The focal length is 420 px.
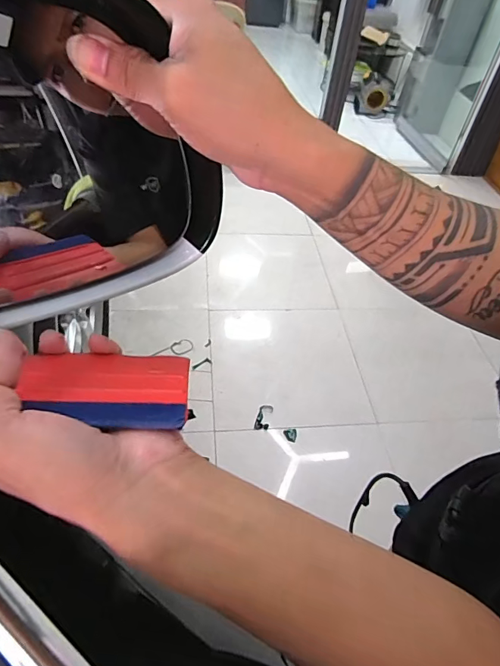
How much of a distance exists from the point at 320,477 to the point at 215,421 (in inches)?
15.79

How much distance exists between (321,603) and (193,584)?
0.056 meters

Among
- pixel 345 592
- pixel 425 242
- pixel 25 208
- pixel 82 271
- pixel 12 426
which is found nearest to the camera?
pixel 12 426

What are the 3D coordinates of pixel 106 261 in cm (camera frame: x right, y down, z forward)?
(-11.0, -5.5, 32.3)

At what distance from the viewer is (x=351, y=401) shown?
1583 mm

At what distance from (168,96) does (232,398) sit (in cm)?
141.7

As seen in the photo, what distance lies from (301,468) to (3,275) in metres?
1.278

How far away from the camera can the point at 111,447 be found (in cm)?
17.9

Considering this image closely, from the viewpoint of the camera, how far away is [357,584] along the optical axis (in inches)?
7.59

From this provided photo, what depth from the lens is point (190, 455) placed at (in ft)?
0.659

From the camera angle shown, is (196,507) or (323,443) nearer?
(196,507)

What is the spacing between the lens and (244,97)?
18.4 centimetres

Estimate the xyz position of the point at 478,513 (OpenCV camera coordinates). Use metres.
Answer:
(0.200, 0.158, 0.367)

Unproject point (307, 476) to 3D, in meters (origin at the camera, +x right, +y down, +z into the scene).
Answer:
(0.191, 0.477, 1.392)

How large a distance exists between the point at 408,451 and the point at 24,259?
146.3 centimetres

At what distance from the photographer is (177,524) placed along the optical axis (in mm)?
181

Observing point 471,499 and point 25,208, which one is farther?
point 25,208

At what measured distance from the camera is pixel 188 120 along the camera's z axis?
0.620 ft

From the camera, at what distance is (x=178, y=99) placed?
182mm

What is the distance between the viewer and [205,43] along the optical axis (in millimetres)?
180

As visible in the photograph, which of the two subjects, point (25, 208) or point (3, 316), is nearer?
point (3, 316)

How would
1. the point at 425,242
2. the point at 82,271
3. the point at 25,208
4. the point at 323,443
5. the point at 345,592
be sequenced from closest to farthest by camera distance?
the point at 345,592
the point at 425,242
the point at 82,271
the point at 25,208
the point at 323,443

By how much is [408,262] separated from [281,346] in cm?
149.7
